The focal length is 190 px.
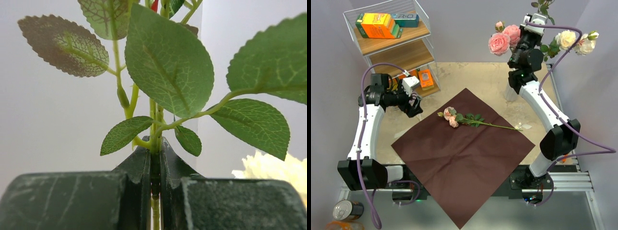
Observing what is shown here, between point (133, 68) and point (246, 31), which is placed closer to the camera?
point (133, 68)

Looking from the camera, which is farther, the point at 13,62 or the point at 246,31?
the point at 246,31

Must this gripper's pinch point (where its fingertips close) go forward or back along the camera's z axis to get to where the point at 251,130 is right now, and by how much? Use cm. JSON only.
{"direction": "back", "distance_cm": 5.7}

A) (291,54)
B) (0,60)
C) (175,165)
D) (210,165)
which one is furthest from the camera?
(210,165)

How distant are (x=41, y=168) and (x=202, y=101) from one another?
446 mm

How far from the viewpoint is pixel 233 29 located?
1.527ft

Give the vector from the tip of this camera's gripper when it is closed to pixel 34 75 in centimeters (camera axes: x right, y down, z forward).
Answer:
(-24.3, -10.2, 22.2)

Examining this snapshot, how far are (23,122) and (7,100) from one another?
0.050 meters

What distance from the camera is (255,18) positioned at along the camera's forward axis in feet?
1.382

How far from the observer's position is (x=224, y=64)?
502mm

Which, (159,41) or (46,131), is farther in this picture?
(46,131)

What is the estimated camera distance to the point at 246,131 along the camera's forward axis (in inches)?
3.67

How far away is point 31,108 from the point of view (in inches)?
14.97

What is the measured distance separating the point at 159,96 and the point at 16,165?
43.3cm

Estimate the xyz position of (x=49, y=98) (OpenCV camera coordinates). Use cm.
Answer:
(-22.8, -4.2, 39.4)

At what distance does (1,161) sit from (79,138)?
0.498 feet

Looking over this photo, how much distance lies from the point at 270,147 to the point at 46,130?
428 mm

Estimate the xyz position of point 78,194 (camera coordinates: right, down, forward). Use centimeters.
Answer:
(-1.3, 1.3, 3.2)

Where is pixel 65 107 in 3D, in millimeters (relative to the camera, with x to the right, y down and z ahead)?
(-203, -23, 415)

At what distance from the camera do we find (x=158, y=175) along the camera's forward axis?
0.335 feet

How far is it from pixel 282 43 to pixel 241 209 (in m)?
0.063

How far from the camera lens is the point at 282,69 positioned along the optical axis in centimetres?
6.9

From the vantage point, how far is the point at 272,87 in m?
0.075

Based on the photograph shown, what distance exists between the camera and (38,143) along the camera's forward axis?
0.400 metres

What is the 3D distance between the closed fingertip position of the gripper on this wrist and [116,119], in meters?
0.354

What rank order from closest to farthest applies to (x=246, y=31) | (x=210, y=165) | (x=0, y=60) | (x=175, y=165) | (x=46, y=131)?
(x=175, y=165) → (x=0, y=60) → (x=46, y=131) → (x=246, y=31) → (x=210, y=165)

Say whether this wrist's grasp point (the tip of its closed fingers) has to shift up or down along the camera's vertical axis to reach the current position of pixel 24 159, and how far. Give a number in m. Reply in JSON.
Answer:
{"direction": "down", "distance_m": 0.070}
